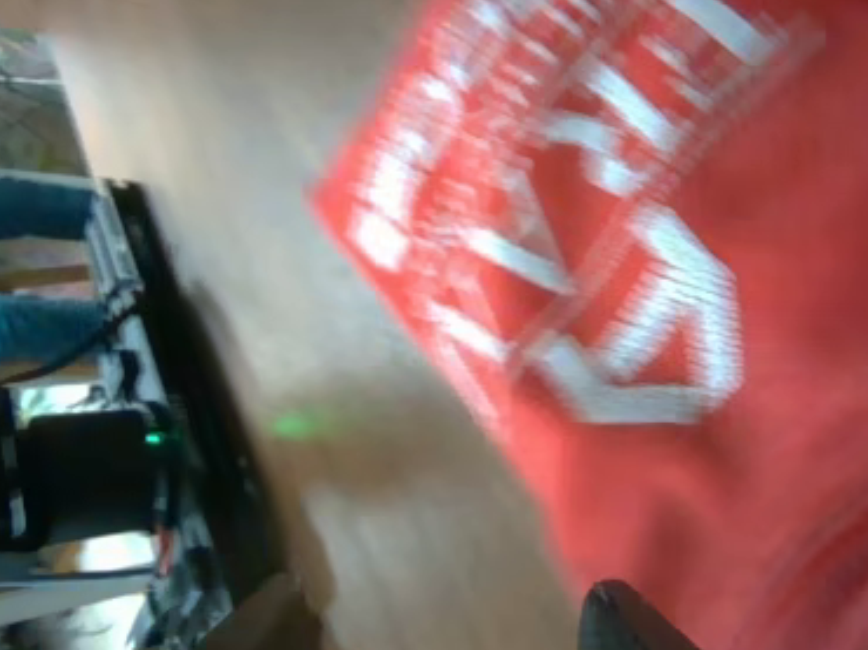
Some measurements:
how do i move the hand so it points straight at the red garment @ 761,195, left/right and up/down
Report lengths in mm. Answer in a sentence.
Aligning the claw with the red garment @ 761,195 in the gripper's frame takes 50 millimetres to the right and 41 millimetres up.
From where this photo was taken, how far away is the red garment @ 761,195 in mm? Tell me briefly.
The red garment @ 761,195 is at a depth of 121 millimetres.
